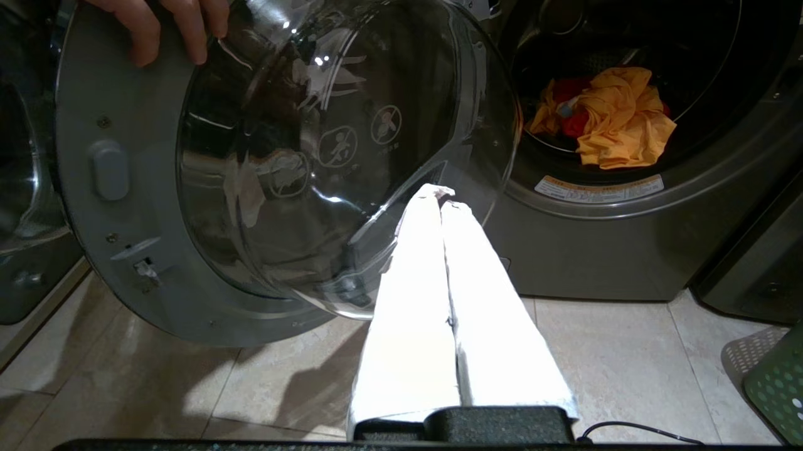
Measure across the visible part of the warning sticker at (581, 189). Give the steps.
Real span: about 24.5 cm
Opposite edges: (534, 190), (663, 188)
Span in pixels = sqrt((663 - 534)^2 + (190 - 188)^2) = 129 px
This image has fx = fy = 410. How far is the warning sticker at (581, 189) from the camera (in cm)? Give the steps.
Distance from the camera = focal length * real span / span in pixels = 410 * 24.5 / 129 = 77.9 cm
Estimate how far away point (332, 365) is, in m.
0.90
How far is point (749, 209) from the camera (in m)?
0.79
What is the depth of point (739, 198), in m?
0.77
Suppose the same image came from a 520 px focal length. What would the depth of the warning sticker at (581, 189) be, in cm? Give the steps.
Distance from the camera = focal length * real span / span in pixels = 520 * 24.5 / 129 = 98.8 cm
